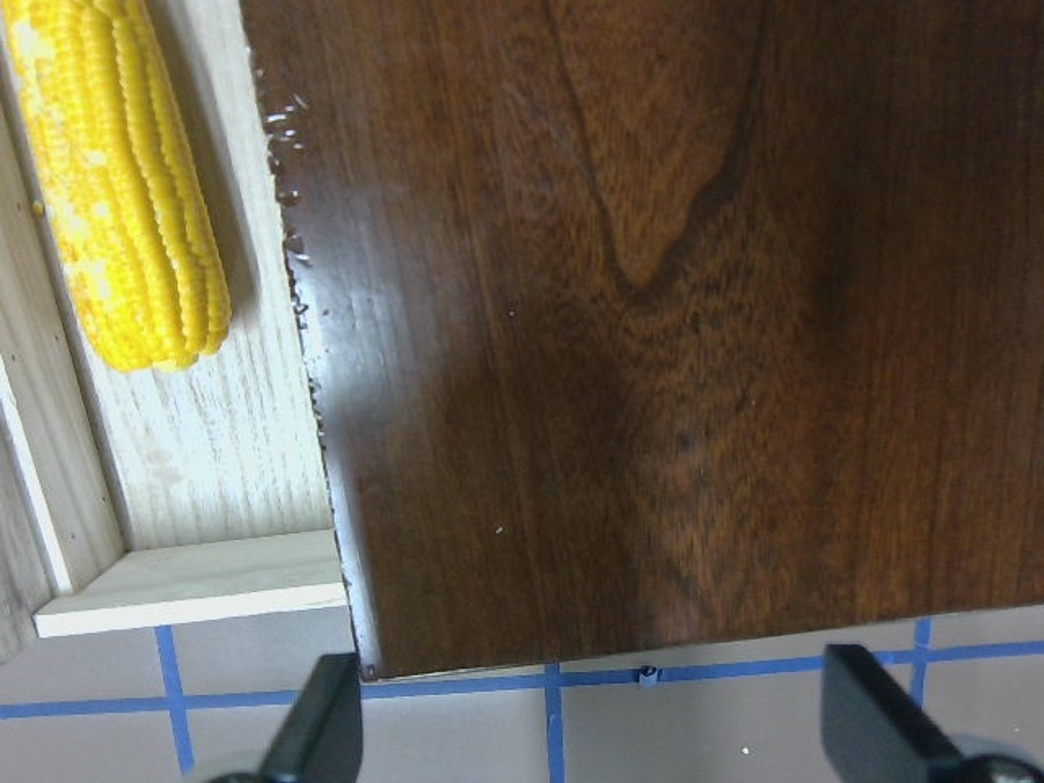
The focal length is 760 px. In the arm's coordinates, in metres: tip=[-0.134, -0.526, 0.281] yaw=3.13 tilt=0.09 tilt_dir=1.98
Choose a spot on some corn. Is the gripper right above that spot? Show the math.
Corn: pixel (124, 207)
Spot straight below the gripper: (559, 535)
Gap right in the picture ≈ -0.140 m
Gap up in the picture ≈ 0.102 m
Picture right, in the arm's axes = (cos(yaw), sin(yaw)) = (cos(3.13), sin(3.13)) = (-1.000, 0.012)
Picture up, in the arm's axes = (-sin(yaw), cos(yaw)) = (-0.012, -1.000)
Move = gap right × picture right + gap up × picture up = -0.140 × (-1.000, 0.012) + 0.102 × (-0.012, -1.000) = (0.139, -0.104) m
New position = tip + move = (-0.134, -0.526) + (0.139, -0.104) = (0.005, -0.630) m
Distance to move = √(0.139² + (-0.104)²) = 0.174 m
Lined up (within 0.02 m)? 0.174 ≥ 0.02, so no
